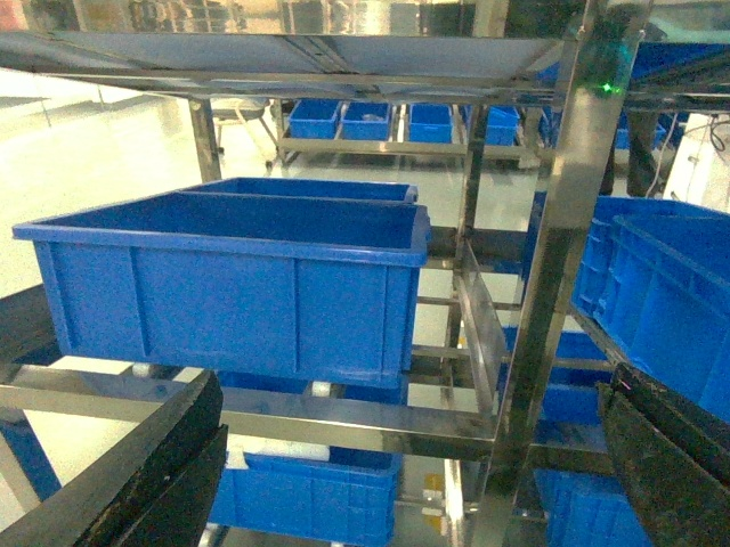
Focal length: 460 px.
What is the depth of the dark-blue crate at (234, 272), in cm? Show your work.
Real size ≈ 43.7 cm
Edge pixels: (37, 254), (416, 289)
Size in pixels = sqrt((416 - 37)^2 + (289 - 254)^2) = 381 px
Depth = focal length * real size / size in pixels = 460 * 43.7 / 381 = 52.8 cm
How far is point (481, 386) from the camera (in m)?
0.617
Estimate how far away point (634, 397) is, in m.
0.090
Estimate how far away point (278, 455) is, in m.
0.747
